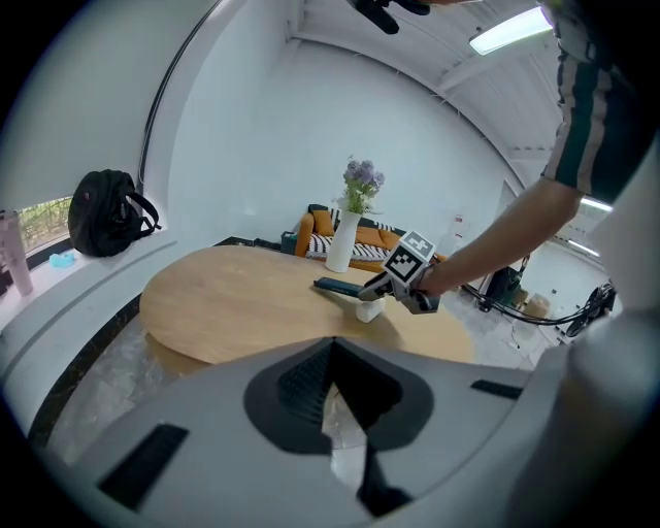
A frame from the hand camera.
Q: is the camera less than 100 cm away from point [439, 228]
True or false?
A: false
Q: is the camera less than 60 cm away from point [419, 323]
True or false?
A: true
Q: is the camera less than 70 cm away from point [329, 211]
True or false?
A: false
